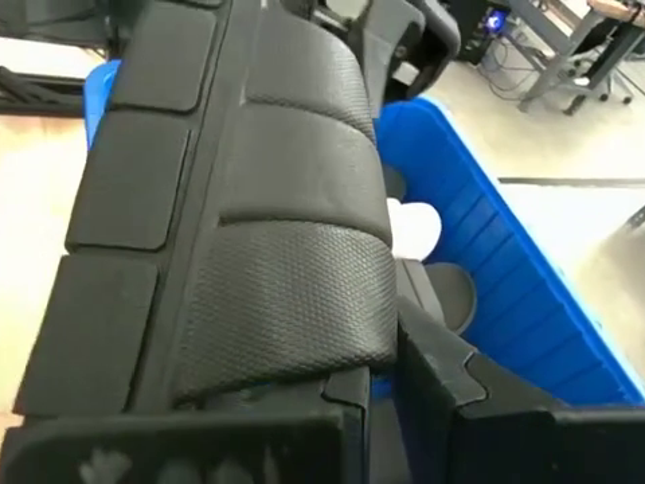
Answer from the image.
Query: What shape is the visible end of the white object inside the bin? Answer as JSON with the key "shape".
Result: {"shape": "rounded"}
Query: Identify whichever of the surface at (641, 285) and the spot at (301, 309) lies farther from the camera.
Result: the surface at (641, 285)
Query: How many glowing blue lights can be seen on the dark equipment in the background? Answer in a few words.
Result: One light
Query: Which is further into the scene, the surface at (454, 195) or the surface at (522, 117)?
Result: the surface at (522, 117)
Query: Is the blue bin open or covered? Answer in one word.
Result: Open
